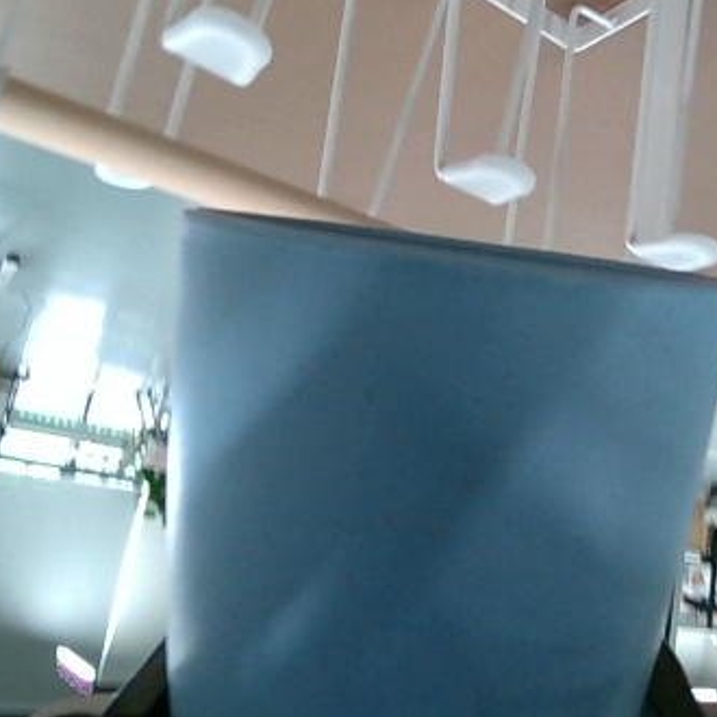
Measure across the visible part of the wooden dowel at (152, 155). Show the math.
True size ≈ 1.4 cm
Endpoints: (141, 185), (160, 136)
Size in the image = sqrt((160 - 141)^2 + (185 - 136)^2) = 53 px
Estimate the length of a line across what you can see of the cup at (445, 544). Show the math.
True size ≈ 6.1 cm
Endpoints: (169, 512), (680, 573)
Size in the image = sqrt((680 - 169)^2 + (573 - 512)^2) = 515 px
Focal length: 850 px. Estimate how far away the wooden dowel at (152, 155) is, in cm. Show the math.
Depth = focal length * true size / size in the image = 850 * 1.4 / 53 = 22.5 cm
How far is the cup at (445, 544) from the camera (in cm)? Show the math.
Depth = focal length * true size / size in the image = 850 * 6.1 / 515 = 10.1 cm
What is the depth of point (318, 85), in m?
0.52
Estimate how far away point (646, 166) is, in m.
0.34
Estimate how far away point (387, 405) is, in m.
0.09
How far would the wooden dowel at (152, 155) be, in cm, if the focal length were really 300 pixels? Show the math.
Depth = focal length * true size / size in the image = 300 * 1.4 / 53 = 7.9 cm
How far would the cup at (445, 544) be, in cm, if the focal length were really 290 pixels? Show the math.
Depth = focal length * true size / size in the image = 290 * 6.1 / 515 = 3.4 cm
